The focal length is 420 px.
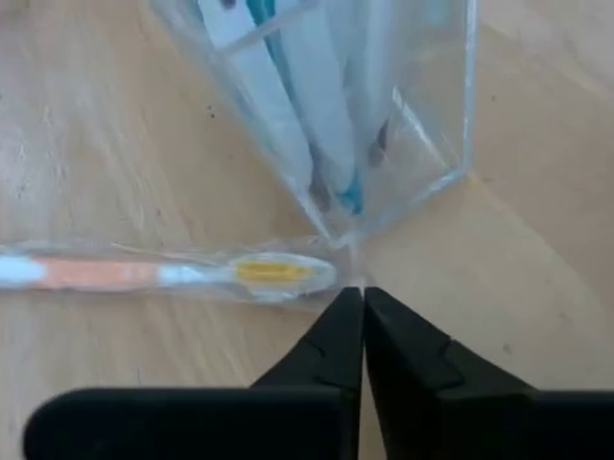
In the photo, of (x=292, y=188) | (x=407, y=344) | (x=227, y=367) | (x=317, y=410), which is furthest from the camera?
(x=292, y=188)

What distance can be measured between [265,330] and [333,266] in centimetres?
3.0

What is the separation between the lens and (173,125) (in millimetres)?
193

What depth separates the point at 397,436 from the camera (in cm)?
7.4

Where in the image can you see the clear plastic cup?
(422, 128)

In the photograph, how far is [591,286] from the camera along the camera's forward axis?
10.7 cm

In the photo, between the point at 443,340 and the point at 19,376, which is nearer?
the point at 443,340

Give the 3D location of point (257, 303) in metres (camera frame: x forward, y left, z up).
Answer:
(0.137, 0.016, -0.024)

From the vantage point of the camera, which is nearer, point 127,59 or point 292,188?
point 292,188

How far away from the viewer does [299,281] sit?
134 millimetres

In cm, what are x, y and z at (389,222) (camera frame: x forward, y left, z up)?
(13.4, -2.7, 0.2)

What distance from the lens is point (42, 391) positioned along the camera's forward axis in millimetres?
149

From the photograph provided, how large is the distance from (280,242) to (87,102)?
154 mm

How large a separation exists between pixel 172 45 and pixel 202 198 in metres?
0.11

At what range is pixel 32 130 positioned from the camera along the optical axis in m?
0.23

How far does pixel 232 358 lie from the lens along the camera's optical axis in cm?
13.1

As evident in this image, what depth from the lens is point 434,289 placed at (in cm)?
12.0

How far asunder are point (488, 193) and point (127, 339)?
0.433ft

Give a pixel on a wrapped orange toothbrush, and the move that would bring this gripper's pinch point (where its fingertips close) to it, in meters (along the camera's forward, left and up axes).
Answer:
(128, 271), offset (0.052, 0.083, 0.003)
